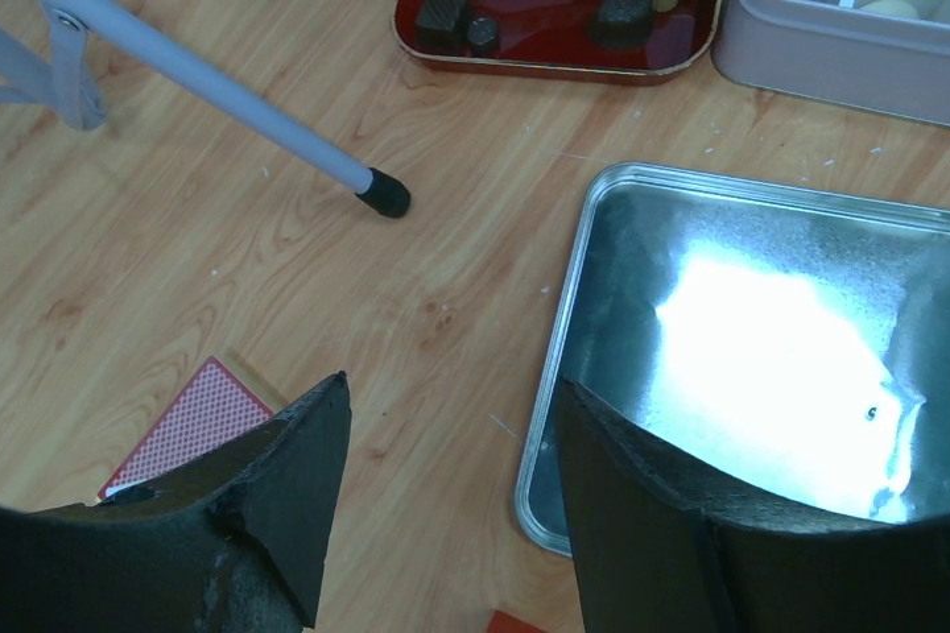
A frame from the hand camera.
Left or right: which lateral move takes the gripper away from the tripod leg at (381, 191)? Right.
On which side of the red tray at (549, 52) does the gripper appear in the picture, right or left? Left.
Is the gripper to the left or right of the silver metal tray at (781, 319) in the image? Left.
quick one: in the image, would the tripod leg at (381, 191) go down or up to get to the red tray at (549, 52)? Up.
relative to the tripod leg at (381, 191), is the silver metal tray at (781, 319) down or up in the photo Down.
